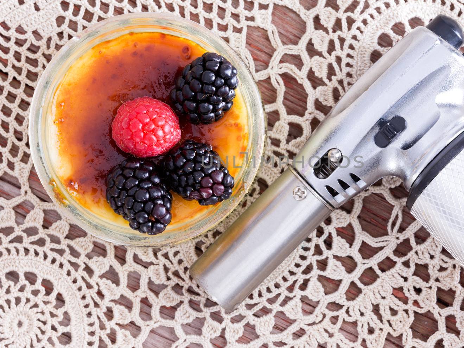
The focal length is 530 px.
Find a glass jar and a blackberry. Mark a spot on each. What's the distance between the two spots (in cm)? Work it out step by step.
Glass jar: pixel (48, 114), depth ≈ 18.5 cm
Blackberry: pixel (139, 195), depth ≈ 16.3 cm
Offset across the image ≈ 4.6 cm
Depth offset = 18.5 − 16.3 = 2.2 cm
Total distance = √(offset across the image² + depth offset²) = √(4.6² + 2.2²) = 5.1 cm
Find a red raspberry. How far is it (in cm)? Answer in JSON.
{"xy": [145, 127], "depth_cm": 16.4}
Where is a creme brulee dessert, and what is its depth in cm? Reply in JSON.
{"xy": [156, 83], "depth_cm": 18.3}
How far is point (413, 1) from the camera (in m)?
0.204
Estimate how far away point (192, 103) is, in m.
0.170
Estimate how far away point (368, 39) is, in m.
0.204
